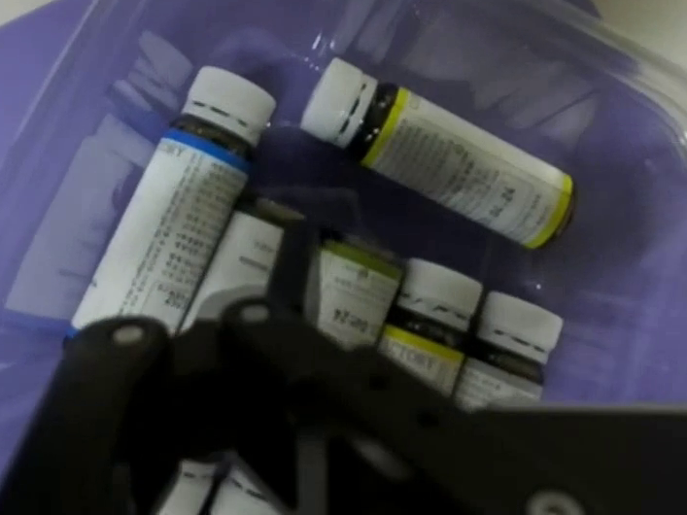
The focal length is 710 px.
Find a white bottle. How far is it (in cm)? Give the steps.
Position in the image: (176, 215)
Edges: (135, 192), (222, 233)
Size in pixels = √((222 - 135)² + (233 - 192)²) = 96 px
Actual size ≈ 2.3 cm
Distance = focal length × actual size / size in pixels = 710 × 2.3 / 96 = 17.0 cm
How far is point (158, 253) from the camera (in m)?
0.171
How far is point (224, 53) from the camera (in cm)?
20.3
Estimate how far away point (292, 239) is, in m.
0.141
